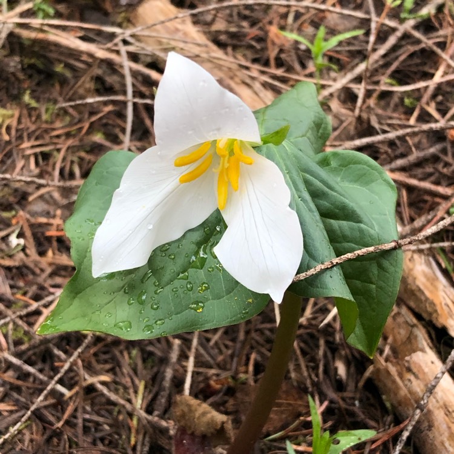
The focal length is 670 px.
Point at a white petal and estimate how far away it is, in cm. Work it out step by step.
Position in the image: (261, 230)
Edges: (254, 152), (264, 292)
Size in pixels = √((264 − 254)² + (292 − 152)²) = 140 px
Real size ≈ 4.0 cm
Distance = focal length × real size / size in pixels = 670 × 4.0 / 140 = 19.1 cm
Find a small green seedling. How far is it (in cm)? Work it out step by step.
Position in the image: (322, 46)
Edges: (284, 36), (364, 32)
Size in pixels = √((364 − 284)² + (36 − 32)²) = 80 px
Real size ≈ 3.8 cm
Distance = focal length × real size / size in pixels = 670 × 3.8 / 80 = 31.8 cm
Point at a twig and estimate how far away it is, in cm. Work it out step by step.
Position in the image: (84, 48)
Edges: (13, 29), (161, 75)
Size in pixels = √((161 − 13)² + (75 − 29)²) = 155 px
Real size ≈ 7.8 cm
Distance = focal length × real size / size in pixels = 670 × 7.8 / 155 = 33.7 cm
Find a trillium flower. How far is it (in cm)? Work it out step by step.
Position in the image: (204, 186)
Edges: (169, 54), (276, 301)
Size in pixels = √((276 − 169)² + (301 − 54)²) = 269 px
Real size ≈ 7.9 cm
Distance = focal length × real size / size in pixels = 670 × 7.9 / 269 = 19.7 cm
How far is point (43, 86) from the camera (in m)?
0.345
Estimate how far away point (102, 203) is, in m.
0.229
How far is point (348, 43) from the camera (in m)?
0.365
